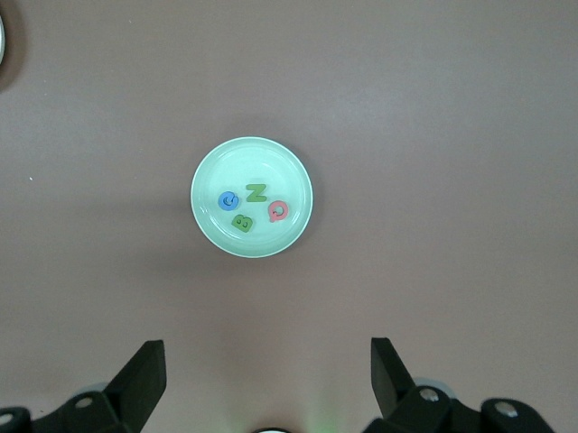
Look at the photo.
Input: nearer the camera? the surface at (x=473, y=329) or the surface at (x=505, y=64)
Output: the surface at (x=505, y=64)
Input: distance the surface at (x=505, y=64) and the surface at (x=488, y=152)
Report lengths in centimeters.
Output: 13.5cm
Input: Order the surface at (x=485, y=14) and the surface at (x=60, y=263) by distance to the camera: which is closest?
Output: the surface at (x=485, y=14)
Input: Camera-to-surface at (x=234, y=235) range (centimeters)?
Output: 60.0cm
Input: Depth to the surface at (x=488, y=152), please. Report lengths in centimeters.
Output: 56.5cm
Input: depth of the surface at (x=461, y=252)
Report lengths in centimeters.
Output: 60.0cm
